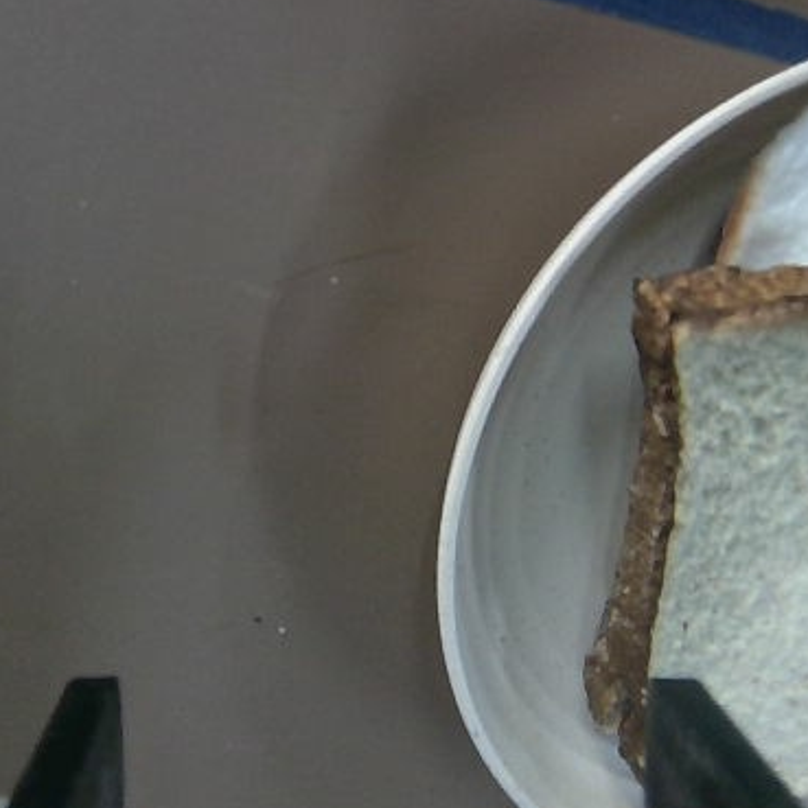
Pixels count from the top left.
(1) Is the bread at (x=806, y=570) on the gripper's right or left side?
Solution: right
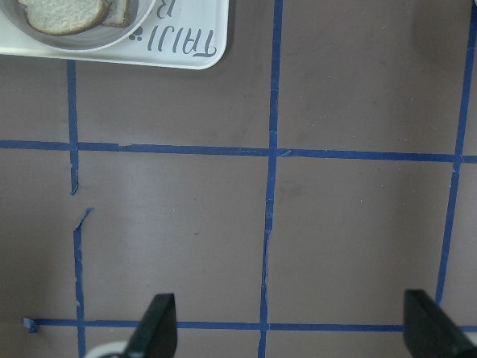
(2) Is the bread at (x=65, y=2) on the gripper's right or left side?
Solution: left
